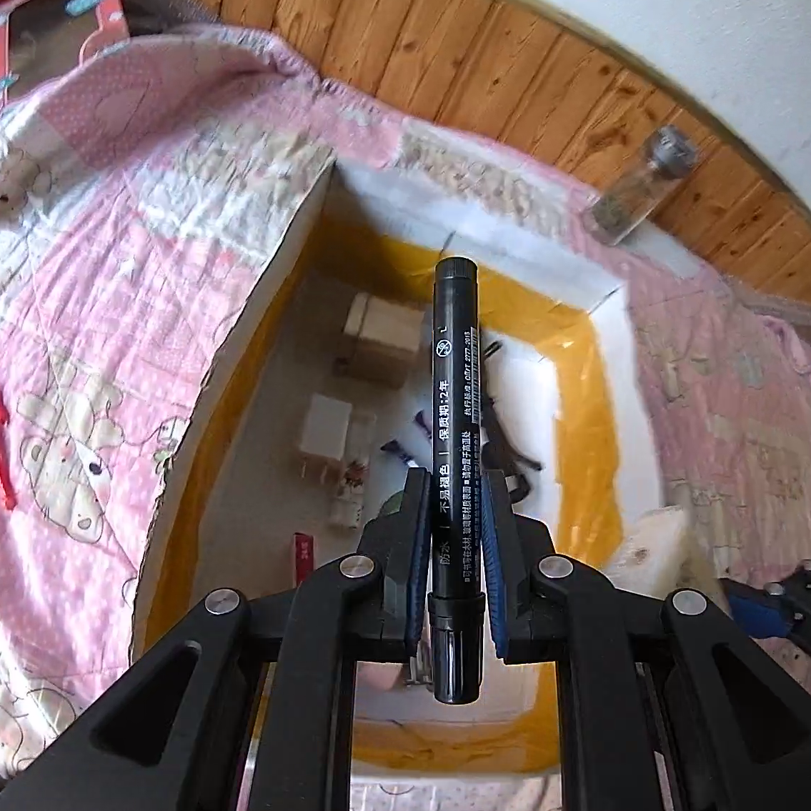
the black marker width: 1.2 centimetres
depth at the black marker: 10.5 centimetres
